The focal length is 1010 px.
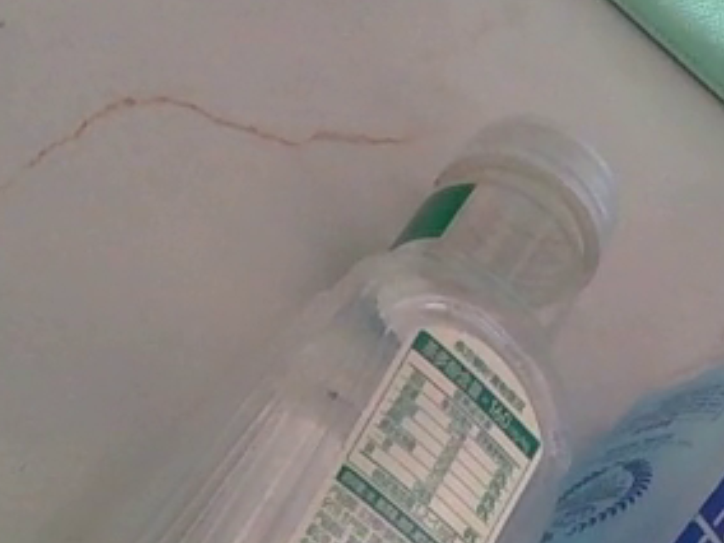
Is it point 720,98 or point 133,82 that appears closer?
point 133,82

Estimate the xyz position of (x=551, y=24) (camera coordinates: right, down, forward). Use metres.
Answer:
(0.057, -0.073, 0.301)

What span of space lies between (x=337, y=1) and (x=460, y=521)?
15.1cm

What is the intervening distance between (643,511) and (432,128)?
4.62 inches

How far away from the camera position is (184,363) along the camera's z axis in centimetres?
20.2

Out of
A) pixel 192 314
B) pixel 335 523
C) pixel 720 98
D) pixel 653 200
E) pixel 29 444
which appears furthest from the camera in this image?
pixel 720 98

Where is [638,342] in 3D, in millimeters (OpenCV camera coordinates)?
(78, 20, 275)

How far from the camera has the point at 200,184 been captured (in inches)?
8.61

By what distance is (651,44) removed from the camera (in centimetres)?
32.6

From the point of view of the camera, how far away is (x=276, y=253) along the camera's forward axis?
0.730ft

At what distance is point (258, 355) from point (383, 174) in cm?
6.0

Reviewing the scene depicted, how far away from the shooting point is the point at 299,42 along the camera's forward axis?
9.72 inches

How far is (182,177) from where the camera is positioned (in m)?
0.217

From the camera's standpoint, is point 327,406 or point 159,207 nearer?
point 327,406

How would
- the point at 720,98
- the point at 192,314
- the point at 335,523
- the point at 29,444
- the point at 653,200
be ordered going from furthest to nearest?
the point at 720,98, the point at 653,200, the point at 192,314, the point at 29,444, the point at 335,523

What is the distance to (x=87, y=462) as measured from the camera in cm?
18.5

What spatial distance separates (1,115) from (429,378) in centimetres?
9.9

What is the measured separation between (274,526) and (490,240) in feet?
0.270

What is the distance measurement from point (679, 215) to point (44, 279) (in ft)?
0.632

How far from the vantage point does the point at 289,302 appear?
0.220 metres

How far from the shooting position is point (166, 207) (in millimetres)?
212

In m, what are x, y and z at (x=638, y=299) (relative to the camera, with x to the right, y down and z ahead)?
(0.079, 0.008, 0.282)

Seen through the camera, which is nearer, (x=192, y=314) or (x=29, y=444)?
(x=29, y=444)
